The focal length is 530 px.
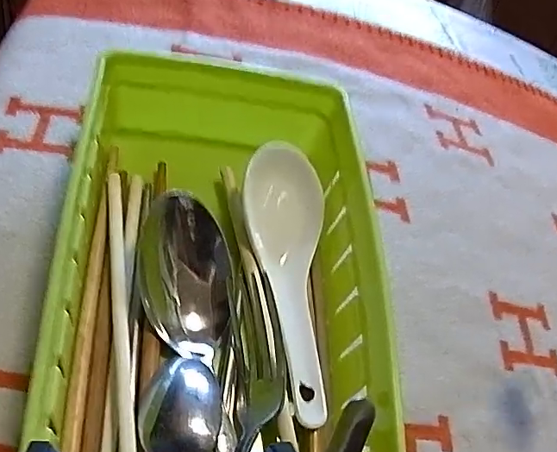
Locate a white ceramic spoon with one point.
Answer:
[285, 247]

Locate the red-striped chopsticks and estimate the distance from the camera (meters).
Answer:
(117,343), 0.186 meters

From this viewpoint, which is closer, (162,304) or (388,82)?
(162,304)

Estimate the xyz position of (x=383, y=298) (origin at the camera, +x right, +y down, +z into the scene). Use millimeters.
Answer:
(38, 25, 189)

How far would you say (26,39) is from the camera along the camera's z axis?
11.52 inches

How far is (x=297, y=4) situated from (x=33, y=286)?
30.7 cm

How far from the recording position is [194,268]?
0.20m

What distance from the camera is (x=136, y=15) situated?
334mm

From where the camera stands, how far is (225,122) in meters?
0.27

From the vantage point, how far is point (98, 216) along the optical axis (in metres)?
0.22

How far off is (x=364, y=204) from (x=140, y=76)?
0.12 metres

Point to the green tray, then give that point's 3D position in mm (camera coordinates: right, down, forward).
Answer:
(381, 291), at (38, 23, 192)

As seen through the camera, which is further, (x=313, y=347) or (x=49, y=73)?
(x=49, y=73)

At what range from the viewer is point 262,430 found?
180 millimetres

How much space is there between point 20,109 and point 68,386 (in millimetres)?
160

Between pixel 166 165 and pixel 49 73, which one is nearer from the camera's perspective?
pixel 166 165

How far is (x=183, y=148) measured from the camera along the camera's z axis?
0.864ft

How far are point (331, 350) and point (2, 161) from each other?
176 mm

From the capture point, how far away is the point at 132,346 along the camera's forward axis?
0.19 metres

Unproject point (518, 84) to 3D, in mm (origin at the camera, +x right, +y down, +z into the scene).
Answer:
(225, -136, 445)
